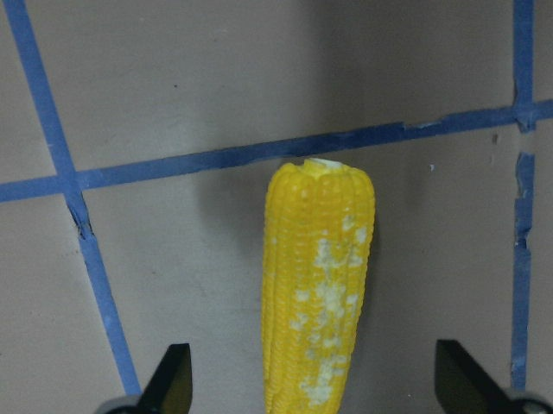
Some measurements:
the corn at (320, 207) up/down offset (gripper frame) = 2 in up
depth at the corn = 7 in
